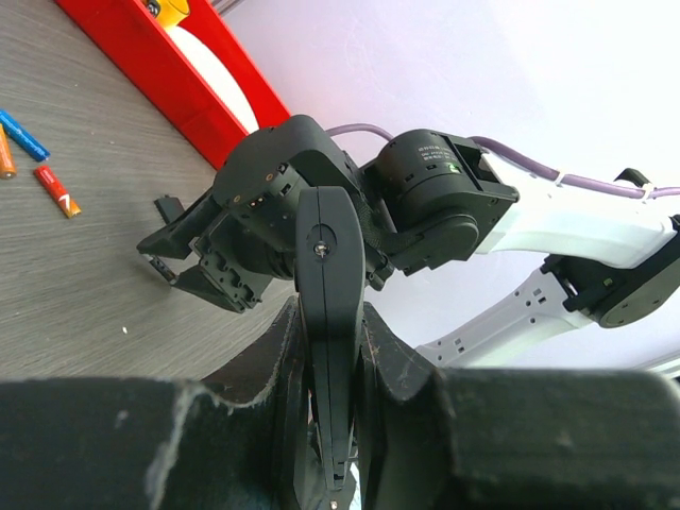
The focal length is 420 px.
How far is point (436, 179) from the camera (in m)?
0.246
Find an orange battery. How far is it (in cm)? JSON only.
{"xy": [44, 172], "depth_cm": 31.4}
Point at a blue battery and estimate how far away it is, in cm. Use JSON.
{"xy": [17, 133], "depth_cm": 30.9}
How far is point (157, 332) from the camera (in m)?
0.352
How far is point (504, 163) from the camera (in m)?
0.287
